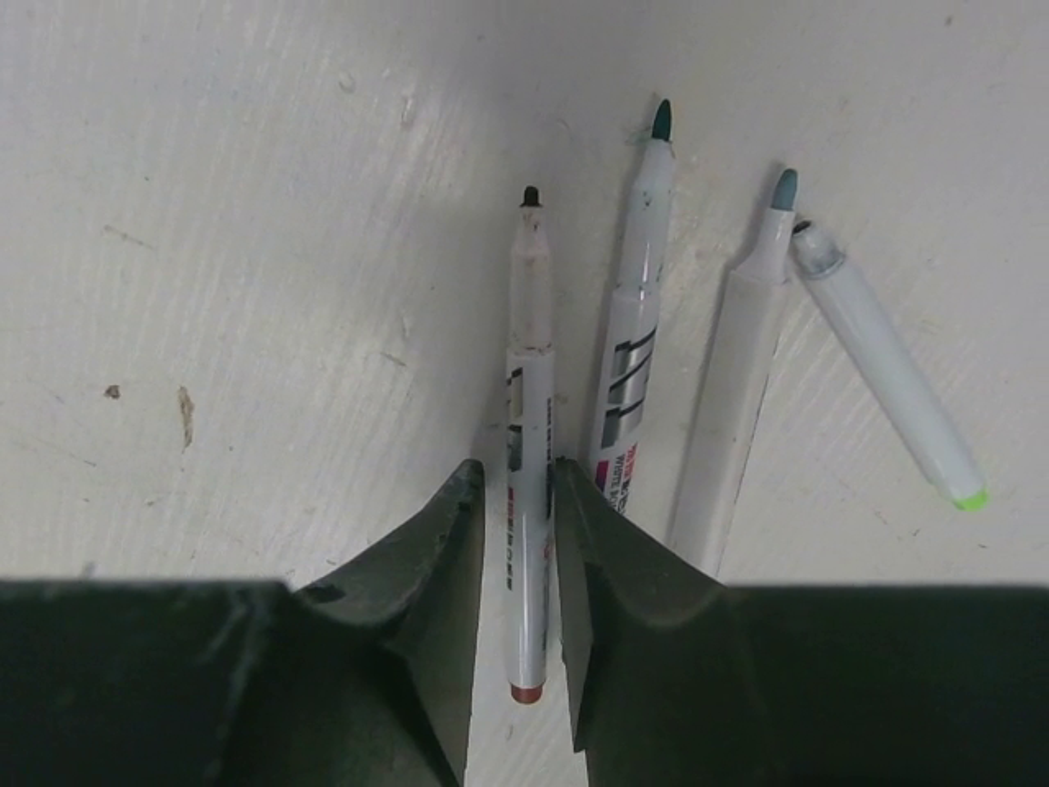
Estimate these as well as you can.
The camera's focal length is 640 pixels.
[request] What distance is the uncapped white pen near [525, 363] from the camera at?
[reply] Around 131 millimetres
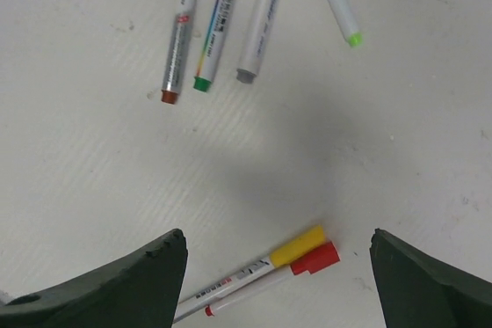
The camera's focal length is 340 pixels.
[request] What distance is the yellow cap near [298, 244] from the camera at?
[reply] Around 236 millimetres
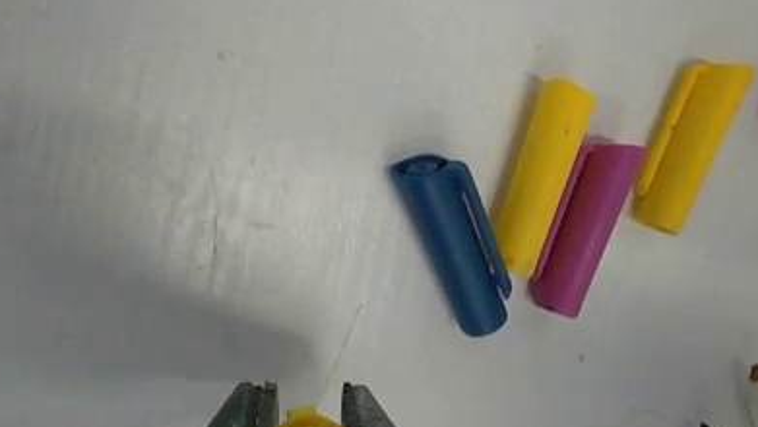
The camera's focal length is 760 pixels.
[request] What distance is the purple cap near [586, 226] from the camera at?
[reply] Around 170 millimetres
